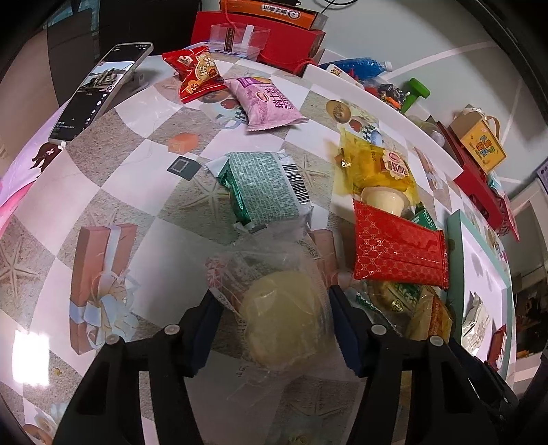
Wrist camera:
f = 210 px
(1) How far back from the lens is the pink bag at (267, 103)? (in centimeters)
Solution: 17.6 cm, roughly.
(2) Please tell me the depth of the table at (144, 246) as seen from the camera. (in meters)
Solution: Close to 0.123 m.
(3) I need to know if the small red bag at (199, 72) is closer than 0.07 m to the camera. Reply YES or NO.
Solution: NO.
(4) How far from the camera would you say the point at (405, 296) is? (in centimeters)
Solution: 14.1 cm.
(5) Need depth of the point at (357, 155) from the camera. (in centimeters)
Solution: The depth is 17.9 cm.
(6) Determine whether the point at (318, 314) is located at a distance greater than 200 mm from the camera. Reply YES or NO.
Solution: NO.
